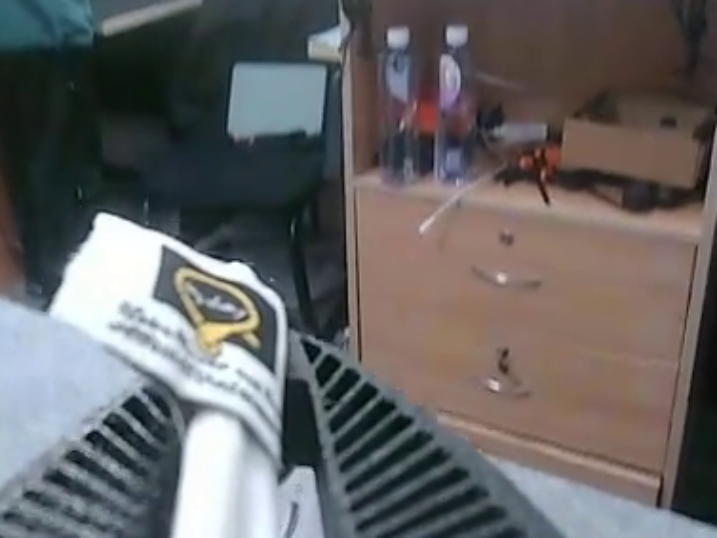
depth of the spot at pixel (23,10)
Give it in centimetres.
The estimated depth of the spot at pixel (23,10) from the camera is 157.6 centimetres.
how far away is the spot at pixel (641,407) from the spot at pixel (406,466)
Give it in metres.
A straight line from the spot at pixel (406,466) to the spot at pixel (641,407) would be 1.137 metres long.
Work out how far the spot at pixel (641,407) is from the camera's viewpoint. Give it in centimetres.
Measured from the camera, the spot at pixel (641,407) is 117.0 centimetres away.
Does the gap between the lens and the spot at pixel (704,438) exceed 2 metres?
no
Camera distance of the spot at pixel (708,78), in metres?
The spot at pixel (708,78) appears at a camera distance of 1.118 metres.
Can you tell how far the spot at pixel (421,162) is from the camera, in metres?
Relative to the camera, the spot at pixel (421,162) sits at a depth of 1.278 metres.
